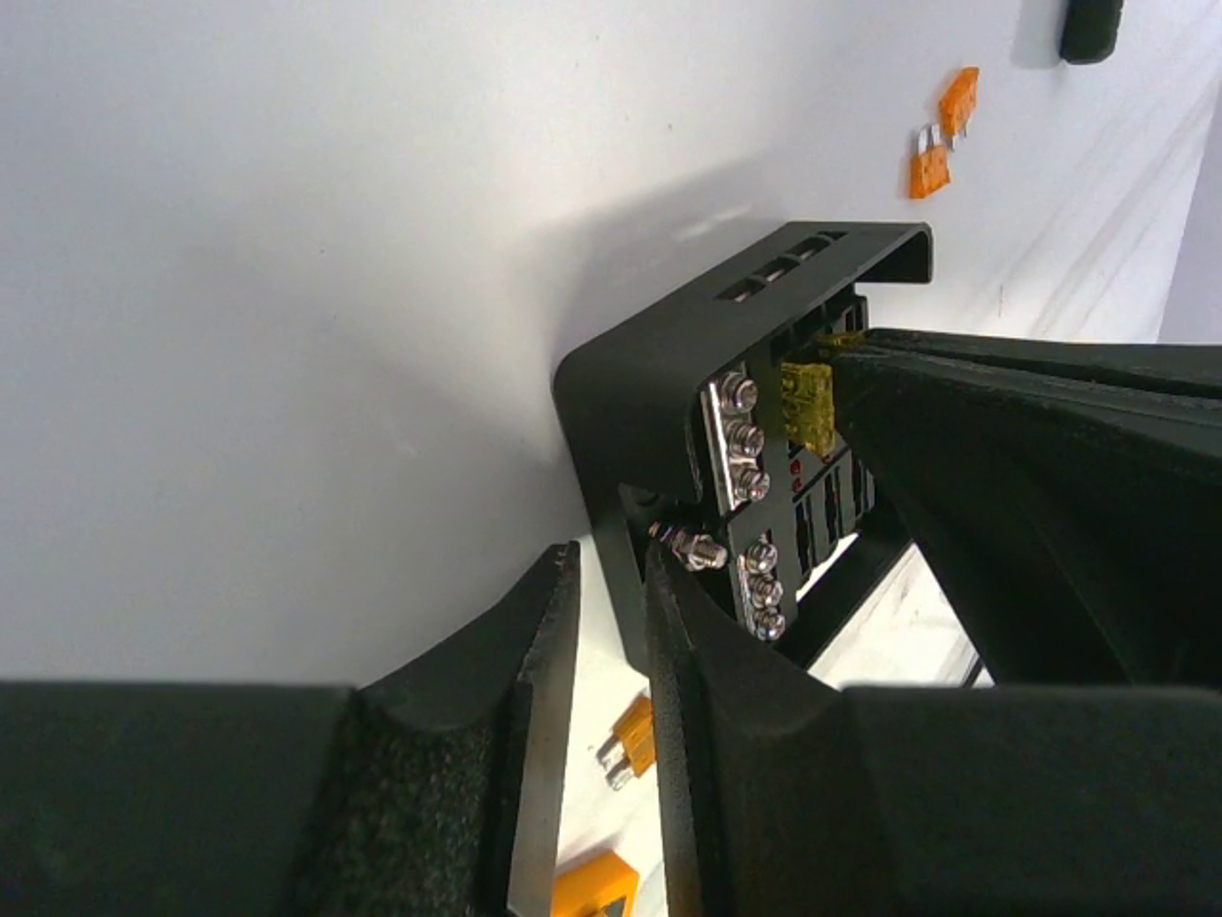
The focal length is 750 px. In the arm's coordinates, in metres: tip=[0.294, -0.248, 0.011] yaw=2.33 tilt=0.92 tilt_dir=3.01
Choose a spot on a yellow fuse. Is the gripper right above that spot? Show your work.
Yellow fuse: pixel (808, 409)
Where the gripper would land: (579, 551)
Offset right in the image ≈ 0.041 m
Offset up in the image ≈ 0.026 m
Image right, in the arm's axes = (cos(yaw), sin(yaw)) = (cos(2.33), sin(2.33)) = (-0.688, 0.725)
Image up, in the arm's axes = (-sin(yaw), cos(yaw)) = (-0.725, -0.688)
Move = offset right × image right + offset up × image up = 0.041 × (-0.688, 0.725) + 0.026 × (-0.725, -0.688) = (-0.047, 0.012) m
New position = tip + move = (0.294, -0.248) + (-0.047, 0.012) = (0.247, -0.236) m
Length of the move = √((-0.047)² + 0.012²) = 0.049 m
Lined up (within 0.02 m)? 0.049 ≥ 0.02, so no
